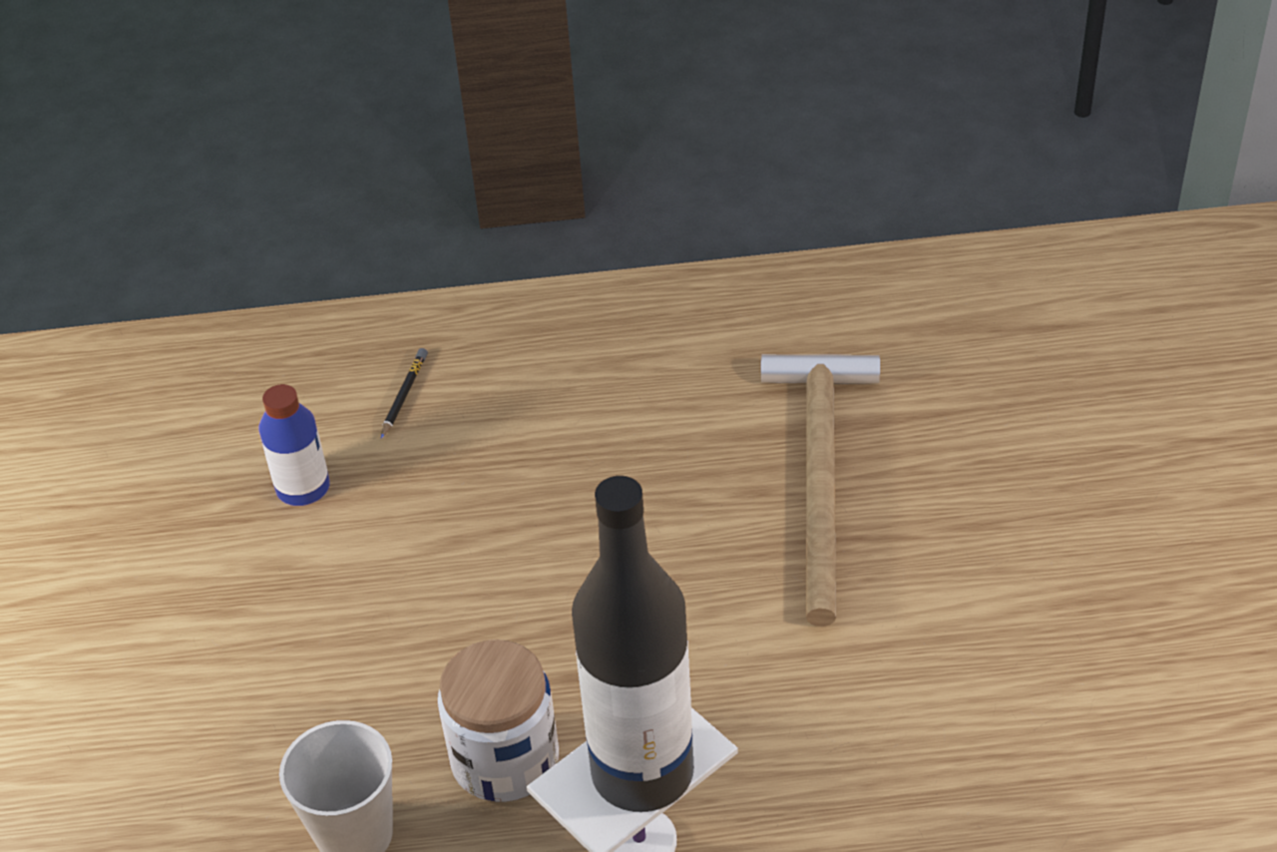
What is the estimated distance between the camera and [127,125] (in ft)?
11.415

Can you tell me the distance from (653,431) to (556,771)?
0.458 meters

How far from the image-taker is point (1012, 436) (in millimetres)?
1787

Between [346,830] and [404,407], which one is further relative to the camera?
[404,407]

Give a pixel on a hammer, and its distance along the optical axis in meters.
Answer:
[820,461], 1.743 meters

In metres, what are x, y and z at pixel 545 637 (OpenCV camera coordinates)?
(-0.079, 0.178, 1.654)

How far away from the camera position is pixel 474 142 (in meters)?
3.100

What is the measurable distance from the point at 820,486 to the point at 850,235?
1.507 meters

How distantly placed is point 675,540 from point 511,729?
30.3cm

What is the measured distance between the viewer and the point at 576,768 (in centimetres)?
143.8

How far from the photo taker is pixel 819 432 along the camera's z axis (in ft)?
5.800

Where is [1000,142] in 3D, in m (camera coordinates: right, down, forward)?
(0.613, -0.481, 3.322)

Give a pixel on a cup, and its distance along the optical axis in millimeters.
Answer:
(341, 782), 1527 millimeters

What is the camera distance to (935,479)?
175.5 centimetres

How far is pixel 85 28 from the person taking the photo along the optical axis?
3.697 metres

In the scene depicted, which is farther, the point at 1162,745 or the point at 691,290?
the point at 691,290

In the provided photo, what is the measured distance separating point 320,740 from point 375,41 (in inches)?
92.16

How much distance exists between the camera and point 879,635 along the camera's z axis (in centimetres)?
163.8

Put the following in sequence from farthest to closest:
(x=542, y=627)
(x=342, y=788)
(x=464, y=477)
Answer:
(x=464, y=477) → (x=542, y=627) → (x=342, y=788)
